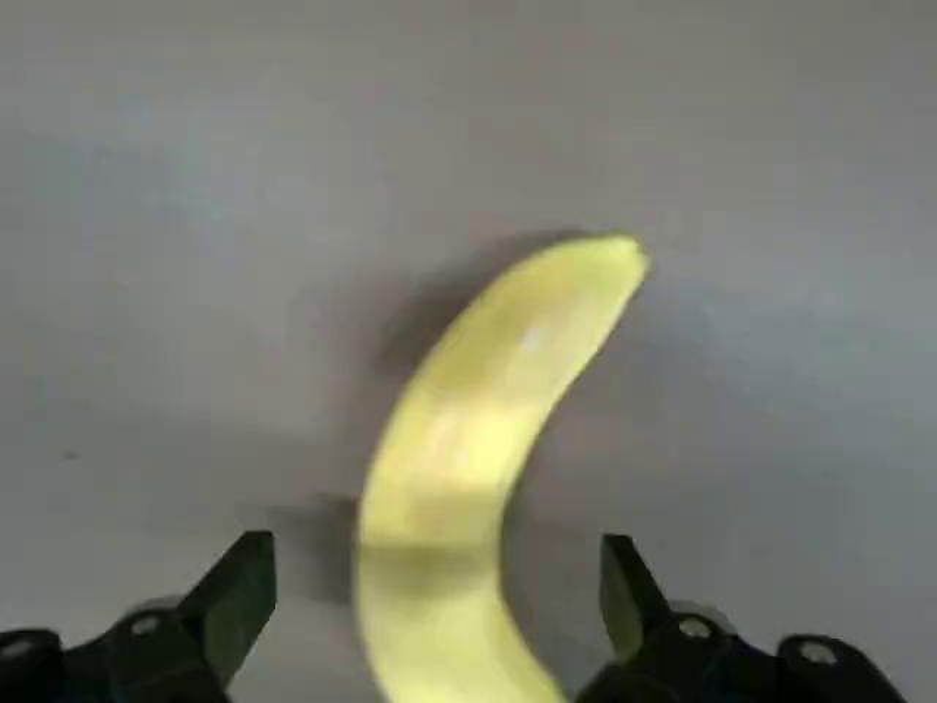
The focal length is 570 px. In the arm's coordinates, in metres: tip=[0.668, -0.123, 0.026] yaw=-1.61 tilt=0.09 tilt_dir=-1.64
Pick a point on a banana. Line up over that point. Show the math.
Banana: pixel (444, 643)
Spot straight below the gripper: (440, 536)
Offset right in the image ≈ 0.000 m
Offset up in the image ≈ -0.033 m
Image right, in the arm's axes = (cos(yaw), sin(yaw)) = (cos(-1.61), sin(-1.61)) = (-0.039, -0.999)
Image up, in the arm's axes = (-sin(yaw), cos(yaw)) = (0.999, -0.039)
Move = offset right · image right + offset up · image up = 0.000 · (-0.039, -0.999) + (-0.033) · (0.999, -0.039) = (-0.033, 0.001) m
New position = tip + move = (0.668, -0.123) + (-0.033, 0.001) = (0.635, -0.122) m
Length of the move = √((-0.033)² + 0.001²) = 0.033 m
Already lined up (within 0.02 m)? 0.033 ≥ 0.02, so no
